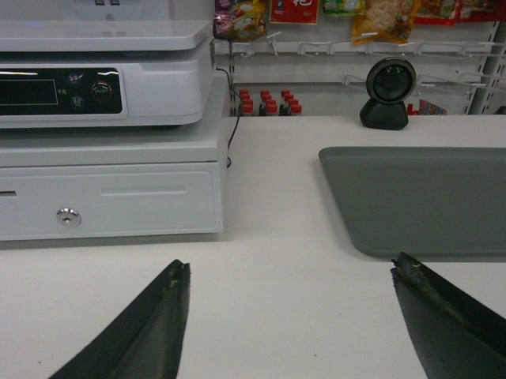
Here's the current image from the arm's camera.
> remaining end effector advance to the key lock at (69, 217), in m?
0.186 m more.
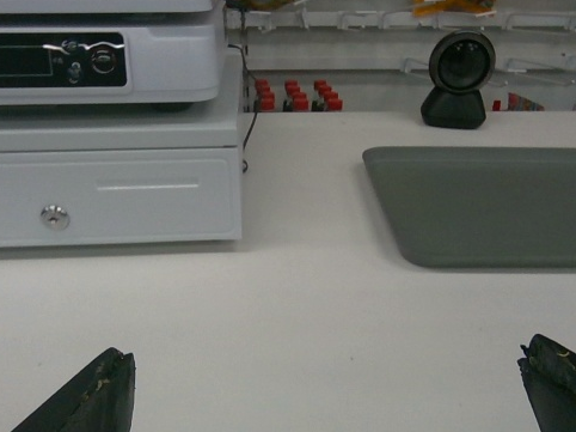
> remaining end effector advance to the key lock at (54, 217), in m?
0.279 m more.
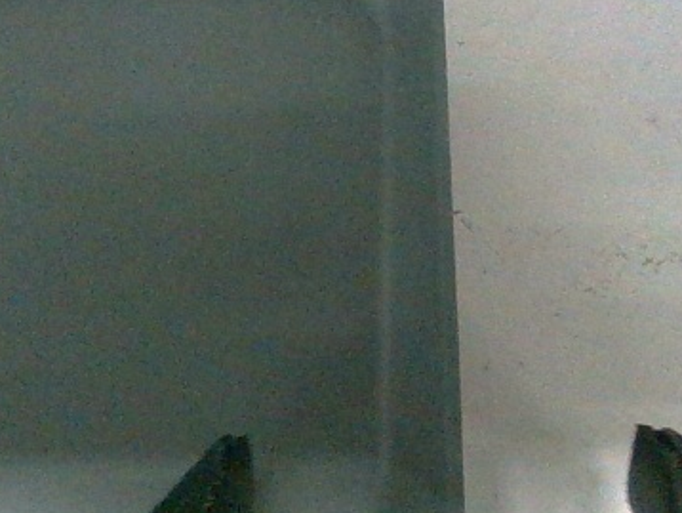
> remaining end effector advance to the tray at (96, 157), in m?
0.050 m more.
